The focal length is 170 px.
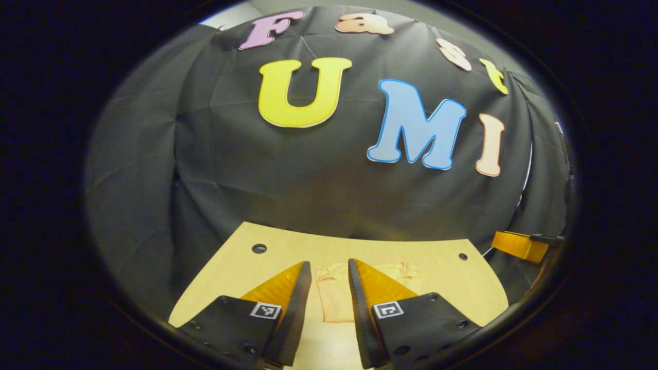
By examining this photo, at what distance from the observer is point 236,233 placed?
2.067 ft

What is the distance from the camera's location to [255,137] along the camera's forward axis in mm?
546

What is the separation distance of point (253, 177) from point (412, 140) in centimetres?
62.5

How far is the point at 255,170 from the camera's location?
1.937 ft

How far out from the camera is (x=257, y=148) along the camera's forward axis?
1.836ft

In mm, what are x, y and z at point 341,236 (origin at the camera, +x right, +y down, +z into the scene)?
(55, 239, 692)

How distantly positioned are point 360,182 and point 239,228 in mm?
590

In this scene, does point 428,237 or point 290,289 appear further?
point 428,237

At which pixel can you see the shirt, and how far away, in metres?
(333, 293), 0.407 metres

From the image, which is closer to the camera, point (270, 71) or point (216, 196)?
point (270, 71)

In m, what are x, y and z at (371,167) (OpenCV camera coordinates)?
(0.155, -0.086, 0.575)

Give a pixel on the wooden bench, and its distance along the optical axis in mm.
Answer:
(437,267), 506 mm

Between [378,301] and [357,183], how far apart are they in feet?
1.76

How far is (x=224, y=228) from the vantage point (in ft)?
2.29

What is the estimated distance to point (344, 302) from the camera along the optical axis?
370mm

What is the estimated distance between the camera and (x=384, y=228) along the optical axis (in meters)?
0.67

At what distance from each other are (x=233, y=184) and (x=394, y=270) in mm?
758

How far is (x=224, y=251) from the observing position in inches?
20.05

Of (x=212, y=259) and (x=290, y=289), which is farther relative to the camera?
(x=212, y=259)
